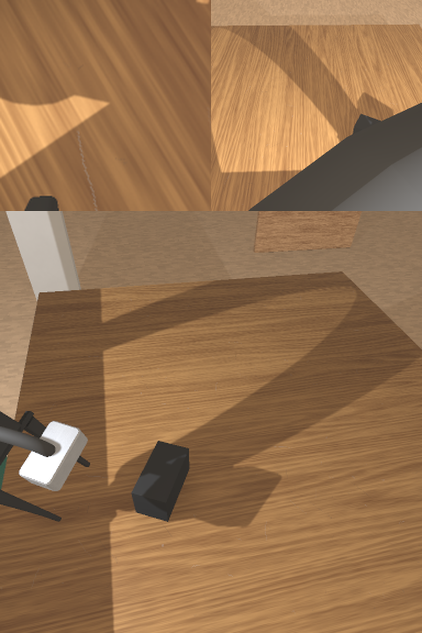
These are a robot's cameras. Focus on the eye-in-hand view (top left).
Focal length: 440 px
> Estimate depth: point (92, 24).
I'd say 143 millimeters.
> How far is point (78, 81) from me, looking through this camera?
Close to 145 millimeters.
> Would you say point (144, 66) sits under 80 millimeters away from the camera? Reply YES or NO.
NO
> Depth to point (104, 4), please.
About 141 millimeters.
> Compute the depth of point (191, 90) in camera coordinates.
Around 130 millimeters.
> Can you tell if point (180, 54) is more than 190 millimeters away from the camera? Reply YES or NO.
NO
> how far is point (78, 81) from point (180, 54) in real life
35 millimeters
